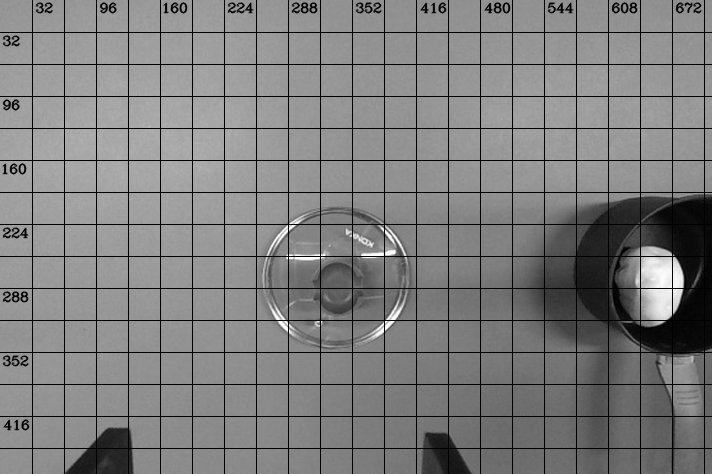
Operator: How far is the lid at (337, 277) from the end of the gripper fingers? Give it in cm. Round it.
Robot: ~37 cm
